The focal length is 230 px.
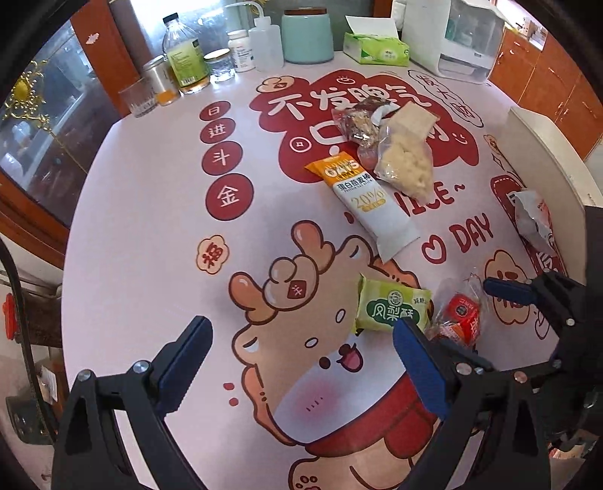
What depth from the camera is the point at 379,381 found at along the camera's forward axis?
159mm

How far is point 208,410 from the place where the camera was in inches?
6.12

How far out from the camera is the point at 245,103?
12.19 inches

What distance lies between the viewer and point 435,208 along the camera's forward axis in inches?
8.47

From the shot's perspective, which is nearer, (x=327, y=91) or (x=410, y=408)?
(x=410, y=408)

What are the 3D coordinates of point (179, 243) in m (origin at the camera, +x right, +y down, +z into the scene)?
(-0.125, -0.013, 0.218)

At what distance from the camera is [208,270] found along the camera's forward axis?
204mm

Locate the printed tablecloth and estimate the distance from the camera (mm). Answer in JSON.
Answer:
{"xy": [150, 234], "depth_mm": 226}

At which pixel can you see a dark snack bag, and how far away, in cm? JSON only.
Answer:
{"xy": [361, 120], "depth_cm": 22.5}

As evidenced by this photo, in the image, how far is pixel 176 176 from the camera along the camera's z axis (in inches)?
10.07

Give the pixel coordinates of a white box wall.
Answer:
[546,150]

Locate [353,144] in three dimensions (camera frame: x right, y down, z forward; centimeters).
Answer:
(6.6, -13.6, 25.5)

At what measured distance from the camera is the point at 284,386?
16.3cm

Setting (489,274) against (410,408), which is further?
(489,274)

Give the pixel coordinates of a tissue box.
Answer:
[377, 47]

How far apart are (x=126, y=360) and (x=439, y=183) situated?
0.400m

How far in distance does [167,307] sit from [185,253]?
2.26 inches

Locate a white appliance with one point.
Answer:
[456, 38]

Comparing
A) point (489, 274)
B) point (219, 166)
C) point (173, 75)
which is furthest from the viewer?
point (173, 75)

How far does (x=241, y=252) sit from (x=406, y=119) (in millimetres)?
275

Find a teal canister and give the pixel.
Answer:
(307, 36)

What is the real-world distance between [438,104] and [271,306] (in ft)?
1.433

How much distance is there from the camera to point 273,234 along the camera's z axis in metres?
0.214
